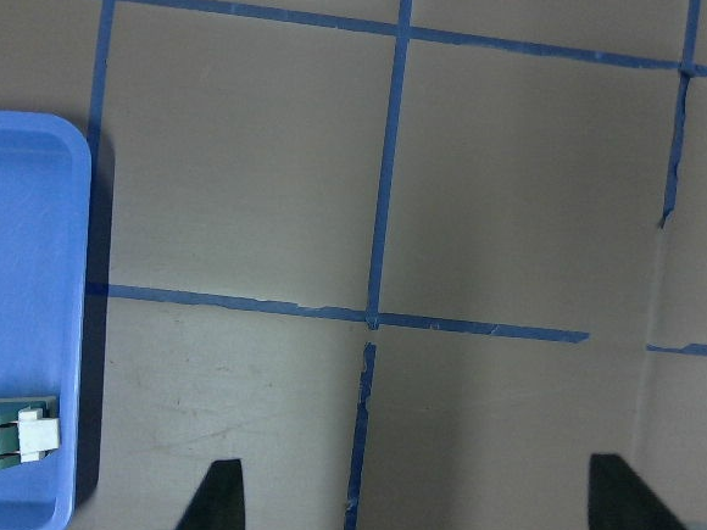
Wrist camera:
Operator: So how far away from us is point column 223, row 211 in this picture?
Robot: 0.468 meters
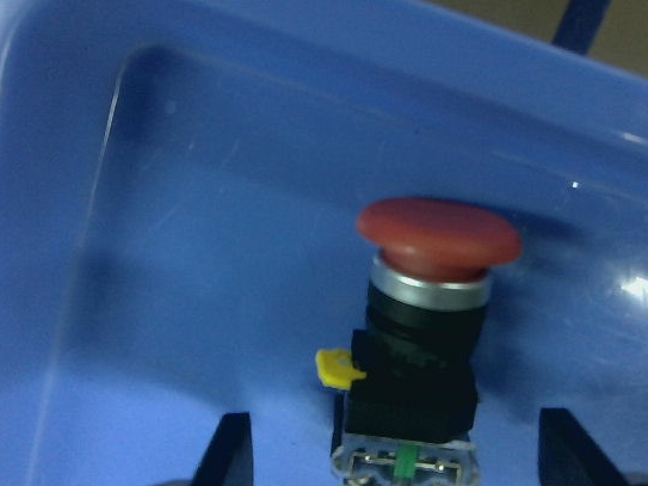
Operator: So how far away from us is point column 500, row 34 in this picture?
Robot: 0.115 meters
